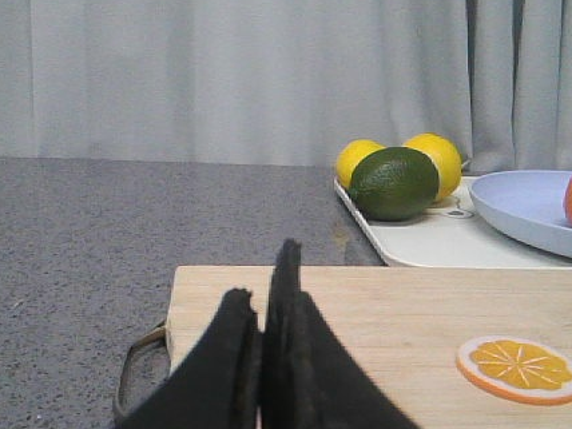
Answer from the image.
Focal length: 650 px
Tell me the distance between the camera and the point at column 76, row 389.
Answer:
~0.314 meters.
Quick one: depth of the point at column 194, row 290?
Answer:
~0.393 meters.
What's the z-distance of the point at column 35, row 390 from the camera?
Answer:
~0.312 meters.
